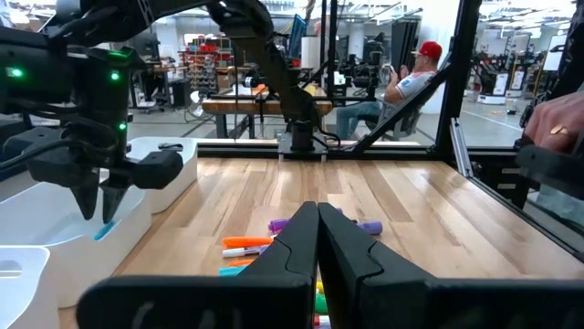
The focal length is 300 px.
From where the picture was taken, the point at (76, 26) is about 28.0 centimeters away.
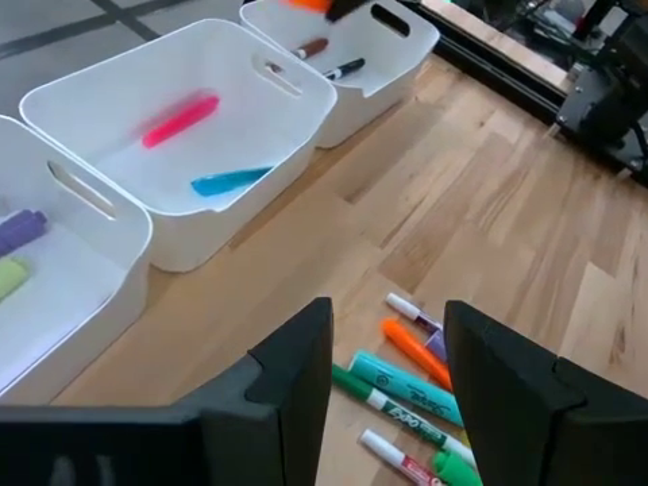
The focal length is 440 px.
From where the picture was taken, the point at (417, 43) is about 49.5 centimeters away.
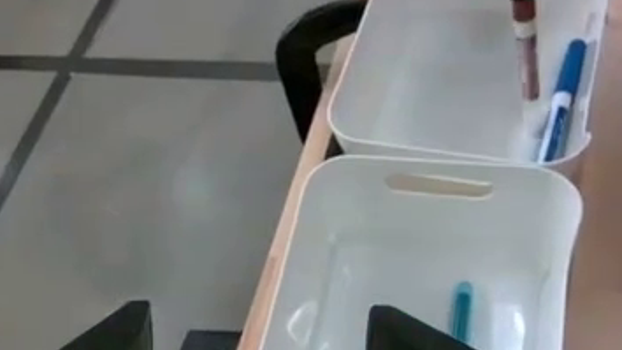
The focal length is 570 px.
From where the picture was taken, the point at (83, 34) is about 203.5 centimeters away.
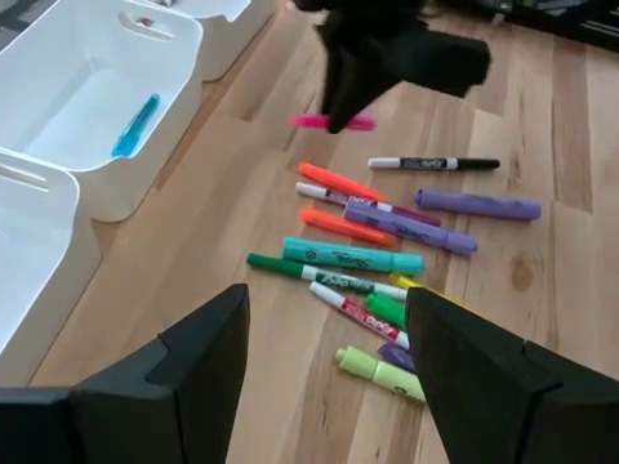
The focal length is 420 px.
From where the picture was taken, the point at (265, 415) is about 29.2 centimeters away.
